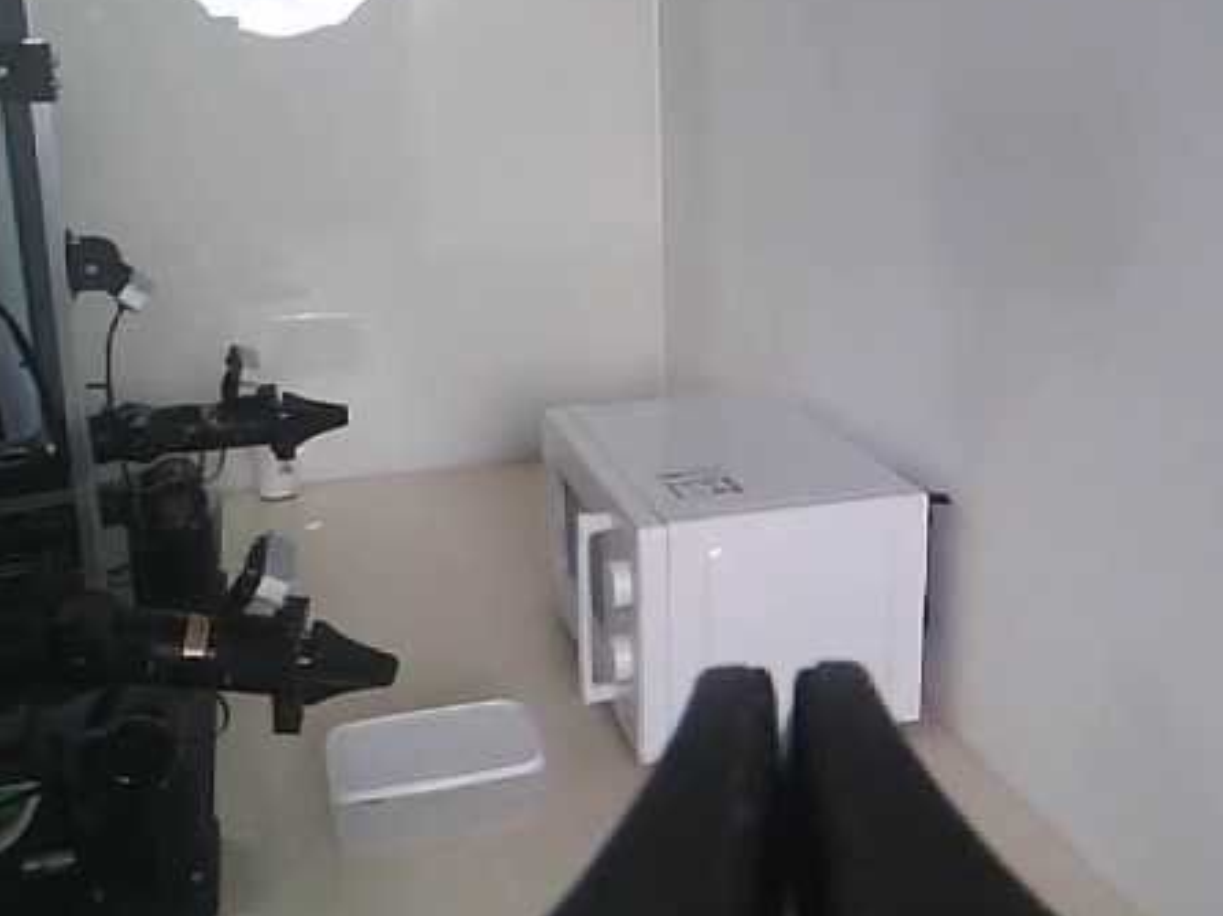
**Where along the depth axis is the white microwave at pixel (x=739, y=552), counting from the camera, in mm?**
1236

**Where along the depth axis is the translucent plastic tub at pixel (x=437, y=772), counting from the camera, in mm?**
1167

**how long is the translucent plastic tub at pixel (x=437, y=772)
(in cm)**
17.8

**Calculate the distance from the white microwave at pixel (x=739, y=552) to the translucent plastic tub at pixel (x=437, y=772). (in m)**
0.322

